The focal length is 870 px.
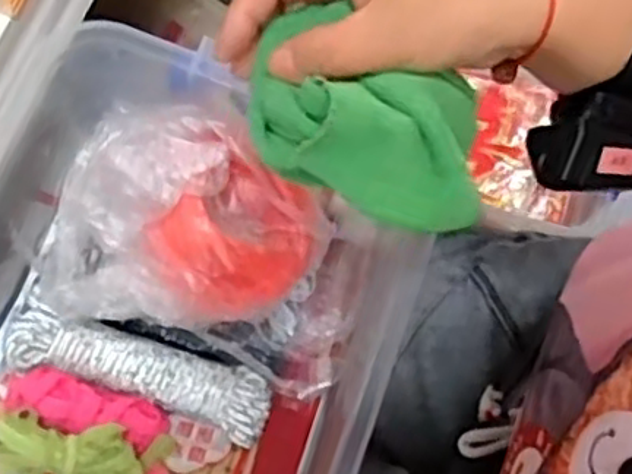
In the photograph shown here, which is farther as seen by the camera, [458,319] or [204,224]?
[458,319]

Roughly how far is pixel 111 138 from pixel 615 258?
0.874 feet

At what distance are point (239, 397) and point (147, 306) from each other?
0.279ft

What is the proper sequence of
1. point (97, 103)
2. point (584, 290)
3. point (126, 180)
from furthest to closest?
point (97, 103) > point (126, 180) > point (584, 290)

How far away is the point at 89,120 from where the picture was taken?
57.3 cm

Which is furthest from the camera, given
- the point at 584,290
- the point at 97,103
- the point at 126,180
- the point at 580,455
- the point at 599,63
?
the point at 97,103

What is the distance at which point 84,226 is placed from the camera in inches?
18.23

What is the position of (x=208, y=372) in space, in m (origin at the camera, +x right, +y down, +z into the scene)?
(-0.065, 0.081, 0.520)

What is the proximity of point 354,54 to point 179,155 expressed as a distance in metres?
0.129

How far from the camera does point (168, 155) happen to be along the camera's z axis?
17.98 inches

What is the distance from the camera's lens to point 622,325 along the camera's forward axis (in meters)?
0.304

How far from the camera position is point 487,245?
0.615 m

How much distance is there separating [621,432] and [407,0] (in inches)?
7.66

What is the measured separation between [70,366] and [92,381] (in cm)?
1.5

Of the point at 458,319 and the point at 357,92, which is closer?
the point at 357,92

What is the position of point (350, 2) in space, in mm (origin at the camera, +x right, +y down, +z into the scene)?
(15, -102, 377)

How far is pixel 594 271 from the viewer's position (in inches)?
14.18

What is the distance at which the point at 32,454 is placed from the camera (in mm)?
460

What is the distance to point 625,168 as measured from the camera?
406 millimetres

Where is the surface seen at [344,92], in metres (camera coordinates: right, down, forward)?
(0.012, -0.060, 0.363)

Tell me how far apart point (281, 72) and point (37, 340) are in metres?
0.238

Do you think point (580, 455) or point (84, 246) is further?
point (84, 246)

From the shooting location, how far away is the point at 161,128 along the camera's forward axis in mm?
465
